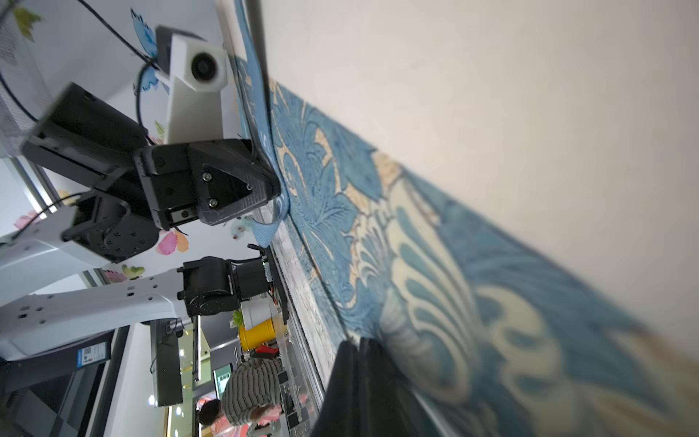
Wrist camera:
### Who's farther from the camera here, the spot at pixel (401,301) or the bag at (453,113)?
Depth comparison of the spot at pixel (401,301) and the bag at (453,113): the farther is the spot at pixel (401,301).

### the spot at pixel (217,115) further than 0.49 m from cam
no

